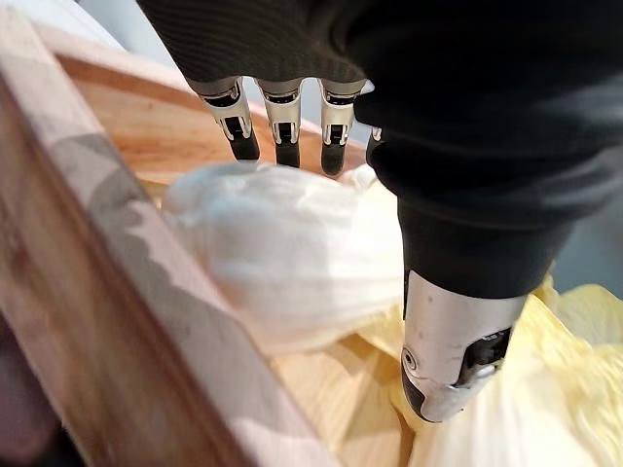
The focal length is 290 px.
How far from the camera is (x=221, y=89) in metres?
0.109

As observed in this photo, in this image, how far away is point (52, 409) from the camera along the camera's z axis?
0.082 m

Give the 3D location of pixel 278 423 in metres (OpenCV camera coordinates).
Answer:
(-0.008, 0.035, 0.057)

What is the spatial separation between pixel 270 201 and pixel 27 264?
2.89 inches

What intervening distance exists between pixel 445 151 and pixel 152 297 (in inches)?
2.39

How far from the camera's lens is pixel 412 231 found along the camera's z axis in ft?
0.211

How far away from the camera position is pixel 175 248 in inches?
2.61

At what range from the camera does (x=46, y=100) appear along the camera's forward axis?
0.228 ft

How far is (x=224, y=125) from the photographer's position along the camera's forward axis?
5.26 inches

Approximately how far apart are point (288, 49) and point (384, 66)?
0.118 ft

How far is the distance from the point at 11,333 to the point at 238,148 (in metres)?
0.109

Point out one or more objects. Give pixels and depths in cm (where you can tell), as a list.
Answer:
- napa cabbage [293, 259]
- wooden bin [108, 283]: 6.0 cm

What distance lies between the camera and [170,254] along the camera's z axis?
65 millimetres

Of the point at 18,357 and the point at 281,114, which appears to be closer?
the point at 18,357

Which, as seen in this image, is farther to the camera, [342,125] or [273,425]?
[342,125]

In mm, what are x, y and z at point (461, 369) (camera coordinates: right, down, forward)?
(35, 32, 74)

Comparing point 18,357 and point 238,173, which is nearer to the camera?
point 18,357

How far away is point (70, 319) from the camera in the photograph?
2.74 inches
